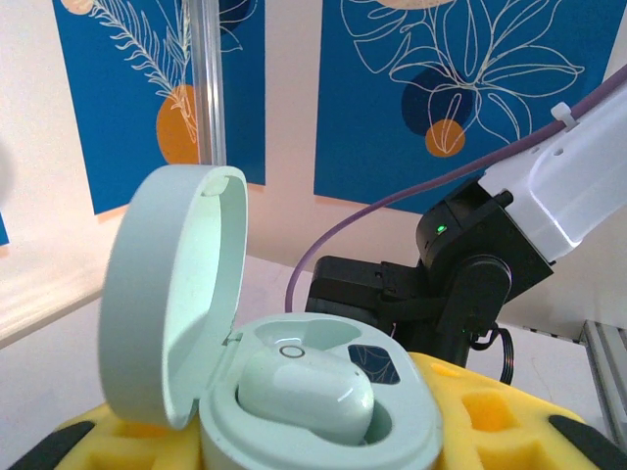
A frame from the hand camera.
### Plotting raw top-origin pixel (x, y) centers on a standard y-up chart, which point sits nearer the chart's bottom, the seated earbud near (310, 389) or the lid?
The lid

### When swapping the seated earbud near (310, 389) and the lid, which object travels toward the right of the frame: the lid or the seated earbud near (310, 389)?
The lid

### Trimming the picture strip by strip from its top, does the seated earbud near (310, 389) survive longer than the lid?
Yes

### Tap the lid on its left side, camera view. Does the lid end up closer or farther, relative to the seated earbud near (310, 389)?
Closer

